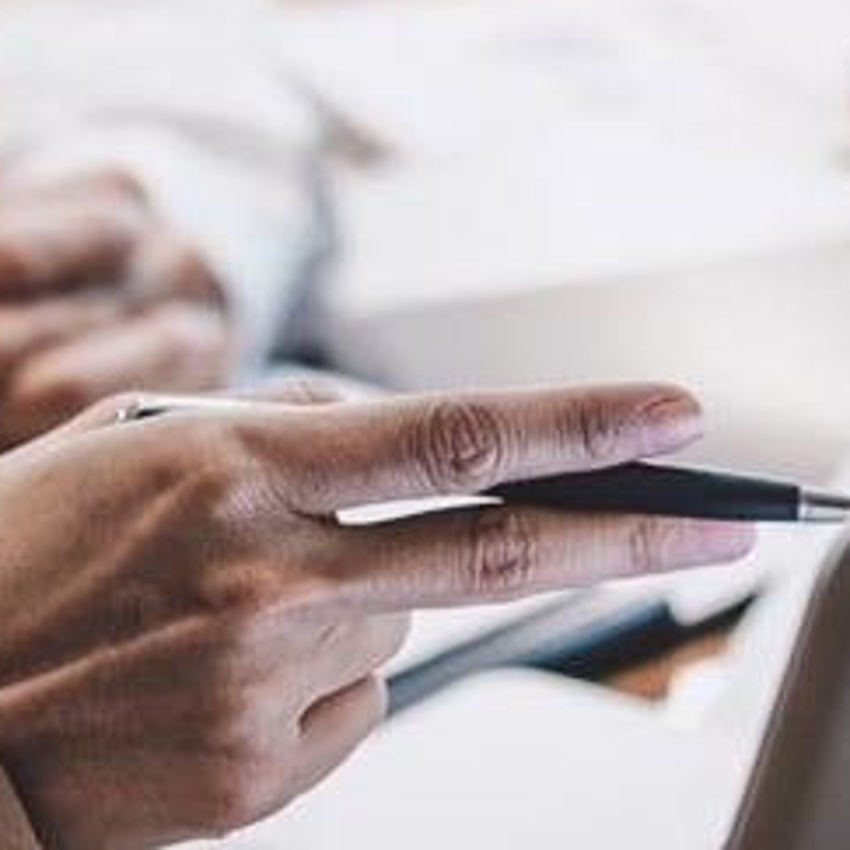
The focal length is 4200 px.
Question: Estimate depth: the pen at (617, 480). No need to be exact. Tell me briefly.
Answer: 0.71 m, roughly.

